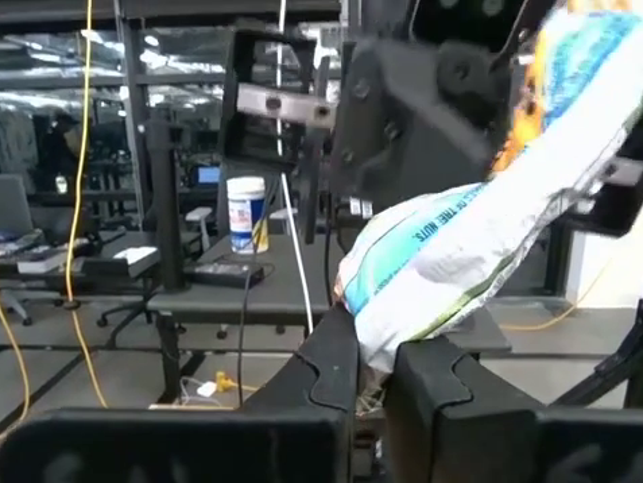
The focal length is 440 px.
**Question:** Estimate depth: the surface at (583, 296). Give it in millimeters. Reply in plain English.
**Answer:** The surface at (583, 296) appears at a camera distance of 3354mm.

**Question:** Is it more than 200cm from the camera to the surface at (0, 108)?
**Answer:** Yes

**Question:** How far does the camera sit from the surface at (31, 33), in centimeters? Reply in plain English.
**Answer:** The surface at (31, 33) is at a depth of 371.9cm.

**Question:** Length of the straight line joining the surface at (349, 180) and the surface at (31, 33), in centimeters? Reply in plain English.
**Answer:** A straight line from the surface at (349, 180) to the surface at (31, 33) would be 470.4cm long.

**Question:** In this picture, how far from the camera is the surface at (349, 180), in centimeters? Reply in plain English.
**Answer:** The surface at (349, 180) is at a depth of 18.2cm.

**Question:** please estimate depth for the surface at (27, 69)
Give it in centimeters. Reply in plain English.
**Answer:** The estimated depth of the surface at (27, 69) from the camera is 382.2cm.

